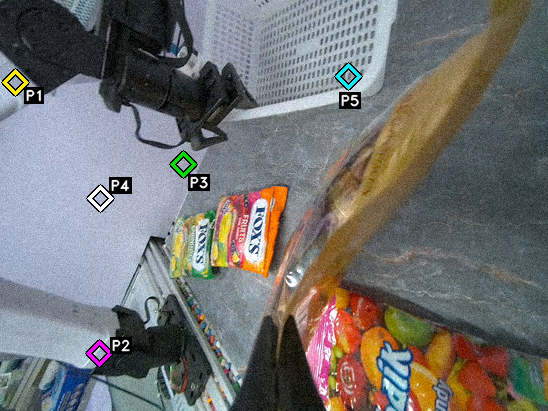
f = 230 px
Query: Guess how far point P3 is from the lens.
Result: Around 0.647 metres
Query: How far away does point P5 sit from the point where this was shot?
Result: Around 0.324 metres
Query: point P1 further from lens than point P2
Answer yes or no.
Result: No
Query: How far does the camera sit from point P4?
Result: Around 0.555 metres
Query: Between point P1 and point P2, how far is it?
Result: Around 0.322 metres
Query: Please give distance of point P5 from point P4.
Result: Around 0.595 metres
